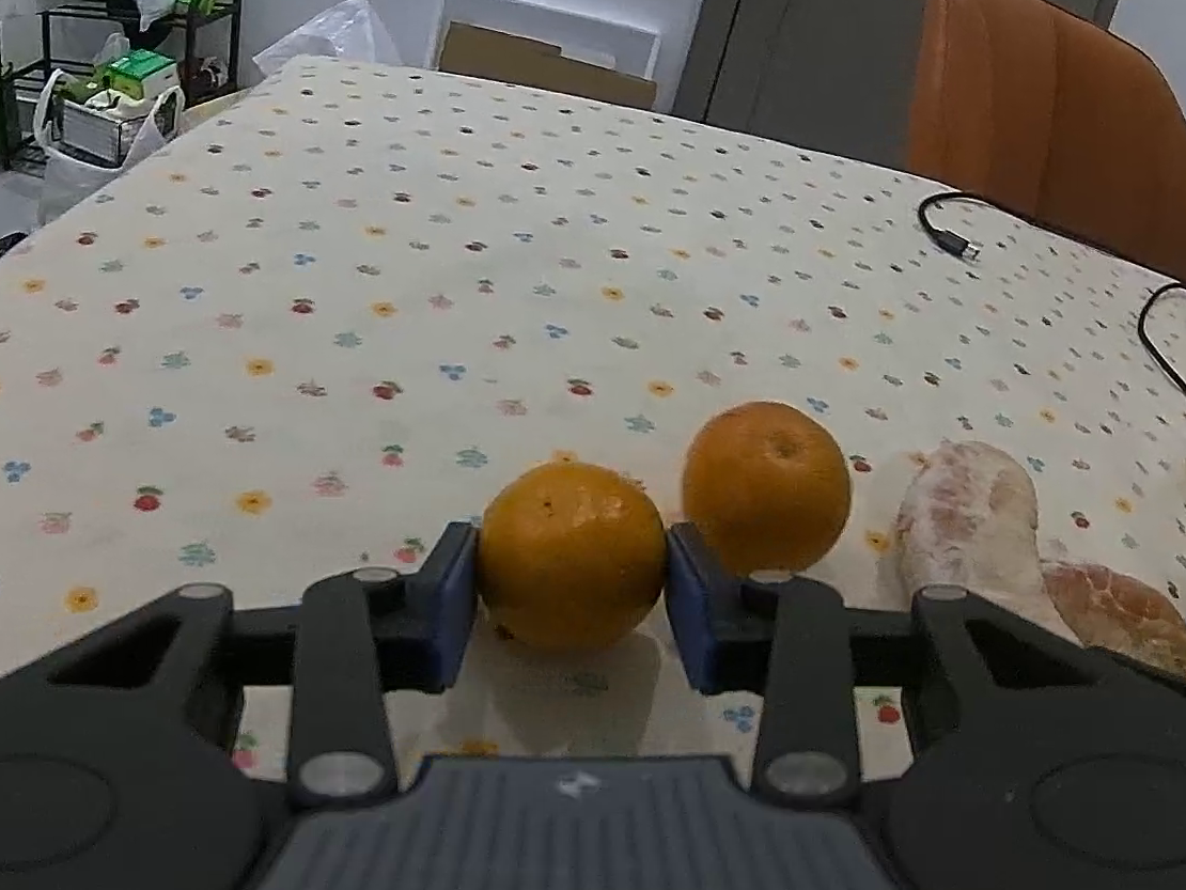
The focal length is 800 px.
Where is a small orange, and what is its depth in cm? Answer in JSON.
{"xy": [570, 544], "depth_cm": 13.3}
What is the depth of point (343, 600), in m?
0.09
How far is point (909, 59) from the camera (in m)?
1.49
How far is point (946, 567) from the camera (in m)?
0.18
